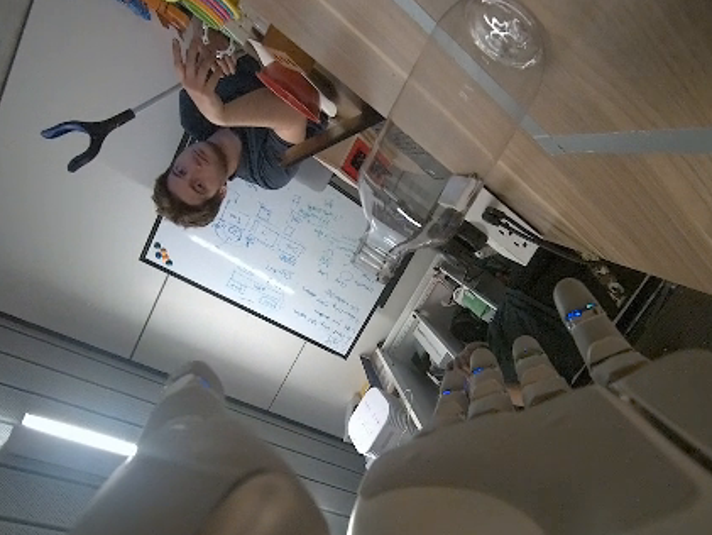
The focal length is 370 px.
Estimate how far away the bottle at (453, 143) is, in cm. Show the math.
Actual size ≈ 5.9 cm
Edges: (390, 110), (492, 164)
Size in the image = √((492 - 390)² + (164 - 110)²) = 115 px
Distance = focal length · actual size / size in the image = 370 · 5.9 / 115 = 19.0 cm
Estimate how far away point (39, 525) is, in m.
1.326
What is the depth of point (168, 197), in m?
1.236
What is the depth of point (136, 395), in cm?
204.4
